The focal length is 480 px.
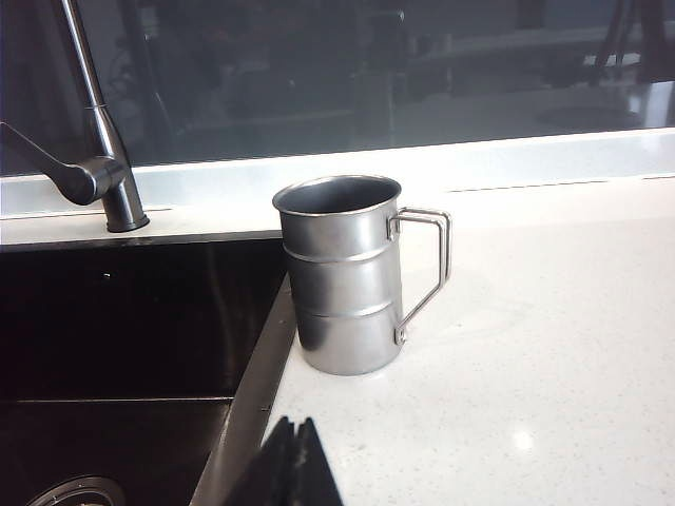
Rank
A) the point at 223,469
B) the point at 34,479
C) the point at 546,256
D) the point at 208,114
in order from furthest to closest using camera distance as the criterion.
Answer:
the point at 208,114 → the point at 34,479 → the point at 546,256 → the point at 223,469

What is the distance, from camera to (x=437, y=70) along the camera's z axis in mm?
564

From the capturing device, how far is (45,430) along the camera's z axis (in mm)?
561

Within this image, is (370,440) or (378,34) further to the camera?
(378,34)

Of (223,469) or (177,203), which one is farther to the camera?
(177,203)

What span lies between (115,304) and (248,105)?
0.282 meters

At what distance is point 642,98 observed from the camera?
0.562 m

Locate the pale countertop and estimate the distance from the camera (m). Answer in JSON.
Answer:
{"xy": [548, 348], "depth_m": 0.301}

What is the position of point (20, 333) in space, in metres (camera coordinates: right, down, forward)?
(-0.382, 0.097, 0.569)

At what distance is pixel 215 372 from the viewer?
568 mm

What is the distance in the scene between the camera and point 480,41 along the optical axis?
54.9 centimetres

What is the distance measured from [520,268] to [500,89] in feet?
0.878

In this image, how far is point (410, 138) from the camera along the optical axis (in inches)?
23.60

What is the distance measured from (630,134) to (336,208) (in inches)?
17.17

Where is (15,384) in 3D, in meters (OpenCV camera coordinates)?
(-0.410, 0.166, 0.600)

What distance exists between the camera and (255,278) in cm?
51.6

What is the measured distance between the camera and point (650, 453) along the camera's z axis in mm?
223

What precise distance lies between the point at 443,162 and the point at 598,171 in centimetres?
18.4
